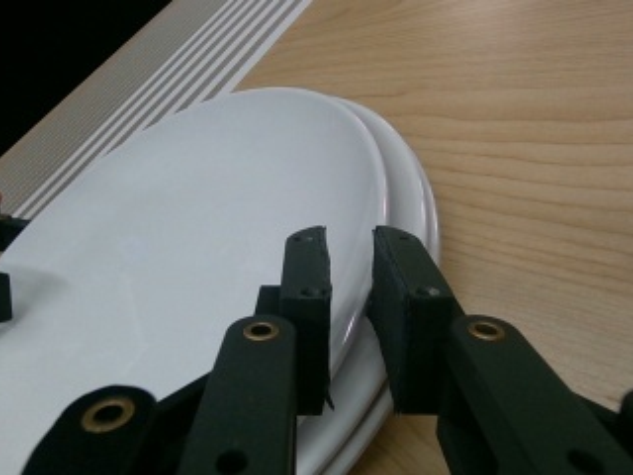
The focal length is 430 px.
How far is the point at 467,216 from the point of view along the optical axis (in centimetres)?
14.9

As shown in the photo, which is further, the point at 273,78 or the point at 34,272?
the point at 273,78

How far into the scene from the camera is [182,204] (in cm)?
20.5

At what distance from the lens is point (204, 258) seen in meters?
0.188

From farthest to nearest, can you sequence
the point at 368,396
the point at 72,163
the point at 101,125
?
the point at 101,125 → the point at 72,163 → the point at 368,396

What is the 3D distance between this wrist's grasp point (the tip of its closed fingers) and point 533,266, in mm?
58

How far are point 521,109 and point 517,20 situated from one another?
67 mm

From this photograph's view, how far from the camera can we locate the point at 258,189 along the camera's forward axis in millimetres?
184

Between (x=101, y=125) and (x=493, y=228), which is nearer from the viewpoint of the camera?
(x=493, y=228)

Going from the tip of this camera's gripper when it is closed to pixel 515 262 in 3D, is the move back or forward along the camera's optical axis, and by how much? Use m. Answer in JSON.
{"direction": "forward", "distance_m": 0.018}

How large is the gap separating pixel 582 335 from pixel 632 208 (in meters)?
0.043

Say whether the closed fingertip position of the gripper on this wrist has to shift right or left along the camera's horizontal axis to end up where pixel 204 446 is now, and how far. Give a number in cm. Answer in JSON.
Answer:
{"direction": "left", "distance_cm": 2.0}

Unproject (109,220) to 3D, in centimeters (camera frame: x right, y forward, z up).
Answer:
(-10.4, 21.4, 0.8)

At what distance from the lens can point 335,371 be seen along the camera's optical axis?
90mm

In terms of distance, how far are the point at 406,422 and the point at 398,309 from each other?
5.5 cm

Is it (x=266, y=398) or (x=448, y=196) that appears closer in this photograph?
(x=266, y=398)

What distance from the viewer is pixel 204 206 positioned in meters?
0.199

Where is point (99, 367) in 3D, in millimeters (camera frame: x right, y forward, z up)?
(-85, 168, -51)

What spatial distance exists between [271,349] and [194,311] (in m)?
0.119

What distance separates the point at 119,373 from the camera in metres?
0.163

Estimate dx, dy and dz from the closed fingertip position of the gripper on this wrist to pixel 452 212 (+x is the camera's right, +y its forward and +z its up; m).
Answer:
(0.040, 0.041, 0.015)

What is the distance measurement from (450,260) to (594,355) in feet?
0.158

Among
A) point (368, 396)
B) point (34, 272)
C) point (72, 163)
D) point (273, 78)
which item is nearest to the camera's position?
point (368, 396)

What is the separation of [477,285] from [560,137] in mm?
66

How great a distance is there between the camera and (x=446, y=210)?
15.5cm

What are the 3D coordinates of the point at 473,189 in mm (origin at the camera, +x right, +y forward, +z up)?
(57, 155, 17)

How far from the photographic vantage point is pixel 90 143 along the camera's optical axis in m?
0.370
